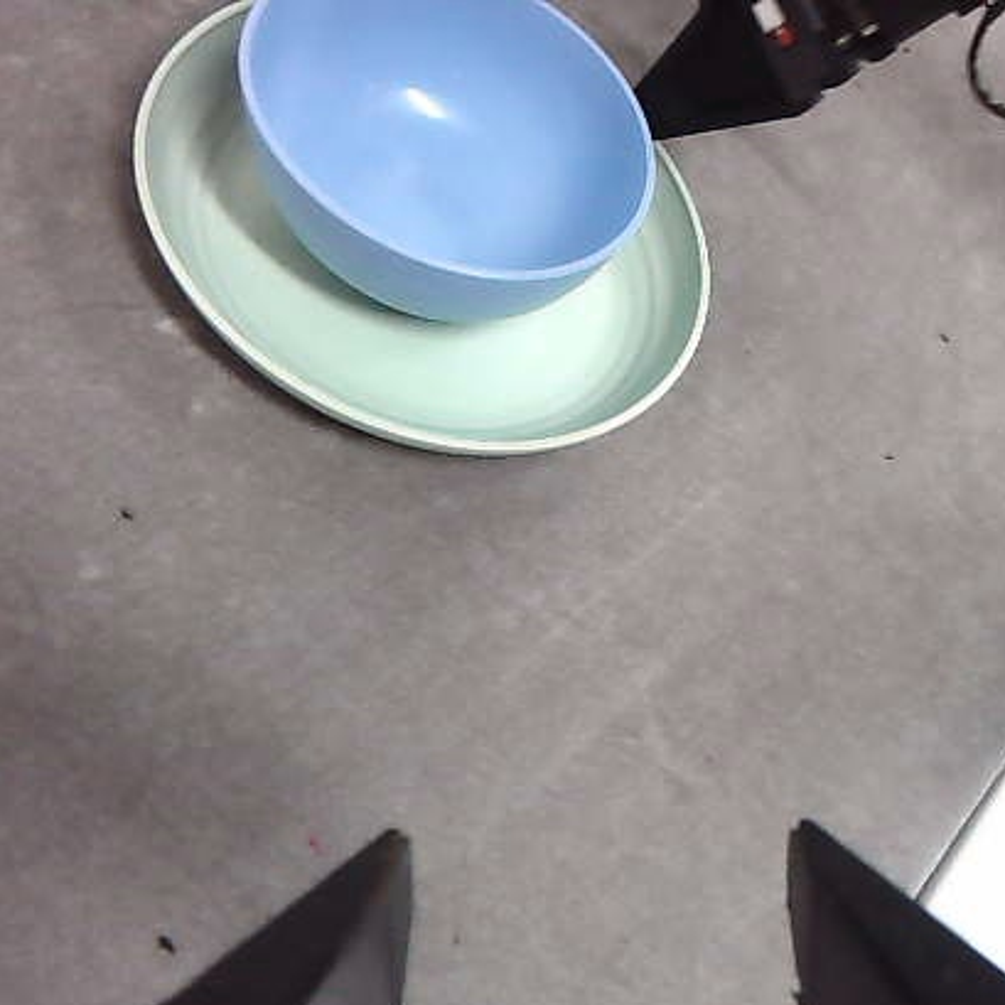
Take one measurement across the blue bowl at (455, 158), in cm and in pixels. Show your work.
True span ≈ 13.4 cm
Edges: (261, 160), (652, 160)
Span in pixels = 652 - 261 = 391 px
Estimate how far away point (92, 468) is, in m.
0.326
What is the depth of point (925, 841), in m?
0.381
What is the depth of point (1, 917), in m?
0.271
